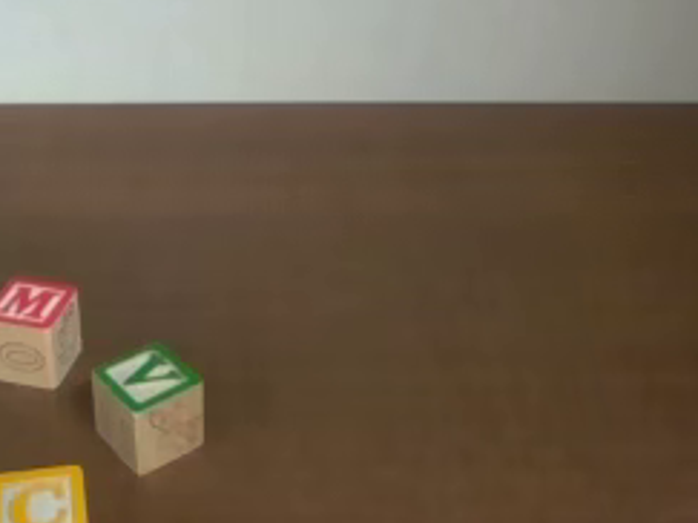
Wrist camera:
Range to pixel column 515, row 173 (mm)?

560

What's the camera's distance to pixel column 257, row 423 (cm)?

36.2

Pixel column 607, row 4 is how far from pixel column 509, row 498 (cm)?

38.6

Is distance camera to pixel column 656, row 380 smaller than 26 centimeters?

No

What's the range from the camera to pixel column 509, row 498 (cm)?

34.3

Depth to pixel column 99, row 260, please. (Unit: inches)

17.7

